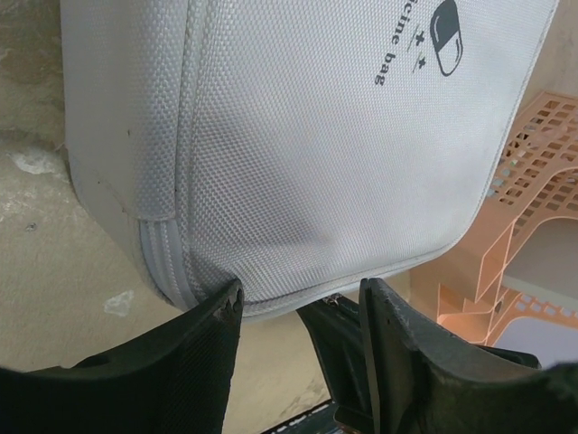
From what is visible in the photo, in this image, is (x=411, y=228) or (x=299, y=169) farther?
(x=411, y=228)

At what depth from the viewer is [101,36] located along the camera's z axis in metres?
0.119

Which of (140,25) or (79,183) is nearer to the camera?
(140,25)

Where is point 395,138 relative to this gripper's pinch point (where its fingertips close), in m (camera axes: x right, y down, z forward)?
(0.040, -0.061, 0.022)

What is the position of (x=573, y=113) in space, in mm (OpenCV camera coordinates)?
(379, -138, 479)

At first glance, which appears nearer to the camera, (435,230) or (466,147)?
(466,147)

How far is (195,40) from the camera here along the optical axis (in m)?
0.102

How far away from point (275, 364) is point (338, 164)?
0.259 m

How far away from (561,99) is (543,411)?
2.020 feet

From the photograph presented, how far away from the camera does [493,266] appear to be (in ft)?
1.367

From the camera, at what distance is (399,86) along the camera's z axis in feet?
0.514

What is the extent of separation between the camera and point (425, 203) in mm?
212

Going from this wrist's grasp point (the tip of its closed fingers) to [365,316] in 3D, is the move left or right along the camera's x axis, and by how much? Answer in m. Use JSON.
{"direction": "right", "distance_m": 0.020}

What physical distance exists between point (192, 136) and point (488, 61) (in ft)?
0.521

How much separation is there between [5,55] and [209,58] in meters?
0.095

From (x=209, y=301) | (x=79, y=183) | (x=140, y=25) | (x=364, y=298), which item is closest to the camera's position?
(x=140, y=25)

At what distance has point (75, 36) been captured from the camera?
141 mm

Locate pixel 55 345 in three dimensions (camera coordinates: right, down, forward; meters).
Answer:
(-0.120, 0.067, 0.212)

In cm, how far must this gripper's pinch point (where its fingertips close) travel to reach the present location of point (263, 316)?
2.7

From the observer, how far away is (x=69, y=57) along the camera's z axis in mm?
150

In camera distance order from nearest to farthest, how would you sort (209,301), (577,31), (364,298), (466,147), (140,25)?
(140,25) < (209,301) < (364,298) < (466,147) < (577,31)

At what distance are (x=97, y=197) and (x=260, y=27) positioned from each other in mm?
91

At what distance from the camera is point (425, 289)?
1.559 feet

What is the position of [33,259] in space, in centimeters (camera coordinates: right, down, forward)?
(-11.5, 1.9, 18.8)

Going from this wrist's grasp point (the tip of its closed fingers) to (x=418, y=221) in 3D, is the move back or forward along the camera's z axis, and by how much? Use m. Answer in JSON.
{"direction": "forward", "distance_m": 0.068}

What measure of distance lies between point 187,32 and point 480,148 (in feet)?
0.614

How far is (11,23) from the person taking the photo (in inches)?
5.87
